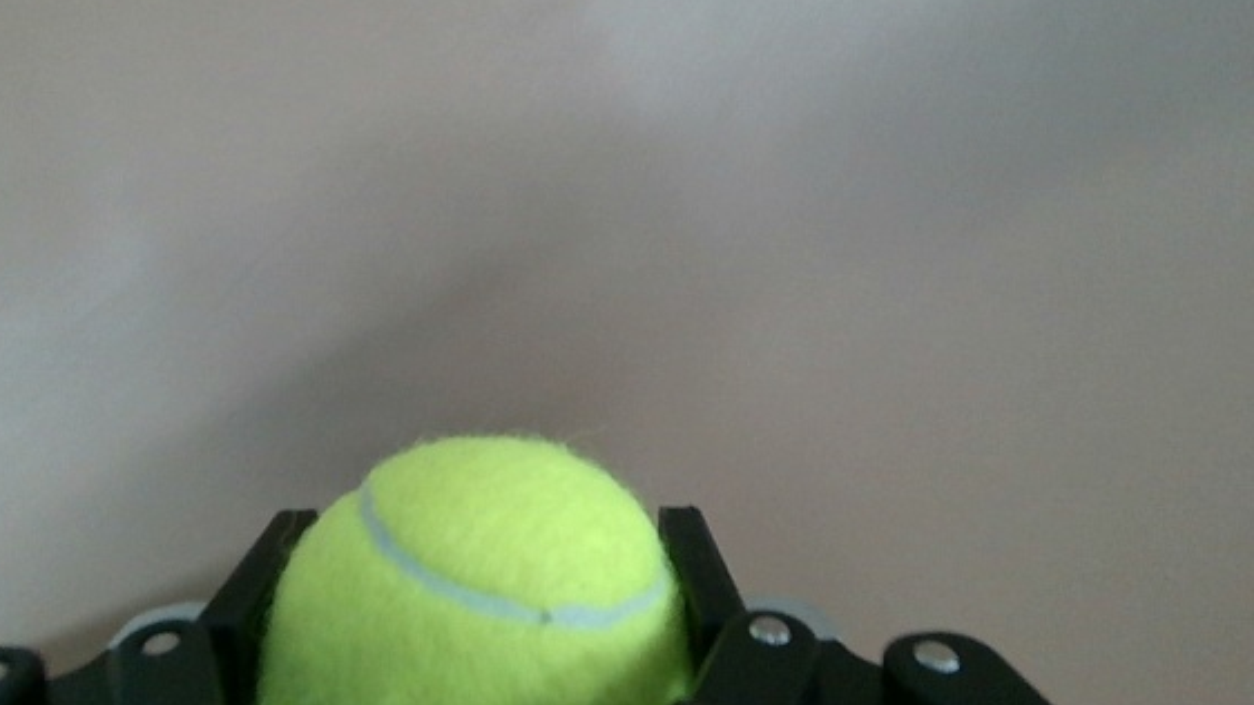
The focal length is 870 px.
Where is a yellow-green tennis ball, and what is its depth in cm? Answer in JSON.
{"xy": [478, 603], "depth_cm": 11.4}
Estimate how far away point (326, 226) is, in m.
0.346
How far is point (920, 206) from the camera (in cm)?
33.1
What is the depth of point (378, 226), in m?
0.345
